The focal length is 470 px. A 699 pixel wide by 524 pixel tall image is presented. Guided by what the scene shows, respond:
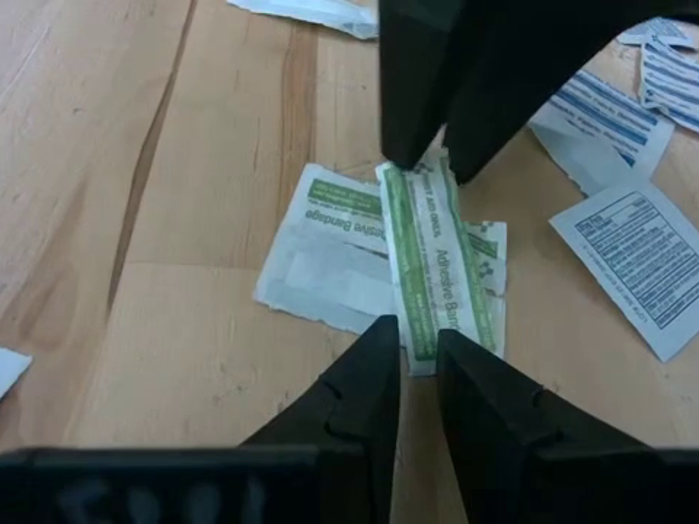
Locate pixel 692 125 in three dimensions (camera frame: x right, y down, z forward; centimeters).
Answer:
(13.9, -5.5, 18.3)

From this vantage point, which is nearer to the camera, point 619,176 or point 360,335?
point 360,335

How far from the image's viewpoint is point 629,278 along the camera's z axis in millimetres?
132

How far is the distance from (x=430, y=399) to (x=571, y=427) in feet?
0.149

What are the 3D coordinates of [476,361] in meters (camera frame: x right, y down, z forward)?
(0.023, 0.018, 0.085)

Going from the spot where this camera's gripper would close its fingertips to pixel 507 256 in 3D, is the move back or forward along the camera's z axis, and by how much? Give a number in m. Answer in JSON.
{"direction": "forward", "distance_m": 0.022}

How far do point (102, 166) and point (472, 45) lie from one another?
0.096 metres

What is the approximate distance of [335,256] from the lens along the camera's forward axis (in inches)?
4.76

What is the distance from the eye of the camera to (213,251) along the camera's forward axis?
116mm

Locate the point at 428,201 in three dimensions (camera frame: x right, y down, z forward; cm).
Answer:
(2.1, -1.6, 12.5)

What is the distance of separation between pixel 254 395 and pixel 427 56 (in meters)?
0.082

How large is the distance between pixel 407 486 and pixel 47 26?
0.543 ft

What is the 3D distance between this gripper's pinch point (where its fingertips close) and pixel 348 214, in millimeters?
41

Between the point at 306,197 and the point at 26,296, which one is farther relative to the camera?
the point at 306,197

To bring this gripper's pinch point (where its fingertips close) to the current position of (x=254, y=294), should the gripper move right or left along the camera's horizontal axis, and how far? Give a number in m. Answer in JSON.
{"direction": "left", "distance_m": 0.037}

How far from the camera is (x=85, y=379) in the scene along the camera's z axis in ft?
0.312

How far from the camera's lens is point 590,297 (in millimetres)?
128

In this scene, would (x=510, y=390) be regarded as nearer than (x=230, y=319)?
Yes

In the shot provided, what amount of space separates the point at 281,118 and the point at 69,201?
6.2cm

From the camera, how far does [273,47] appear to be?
16.2 cm

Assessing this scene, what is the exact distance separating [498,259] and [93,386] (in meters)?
0.101

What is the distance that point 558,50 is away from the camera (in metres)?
0.120

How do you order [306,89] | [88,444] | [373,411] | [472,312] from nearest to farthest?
[373,411] → [88,444] → [472,312] → [306,89]

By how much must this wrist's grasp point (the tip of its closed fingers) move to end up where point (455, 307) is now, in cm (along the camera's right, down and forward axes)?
(1.0, -0.9, 0.4)

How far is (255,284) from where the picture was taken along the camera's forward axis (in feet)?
0.370

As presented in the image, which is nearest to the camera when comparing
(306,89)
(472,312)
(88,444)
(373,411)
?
(373,411)

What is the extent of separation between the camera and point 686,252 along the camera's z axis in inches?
5.62
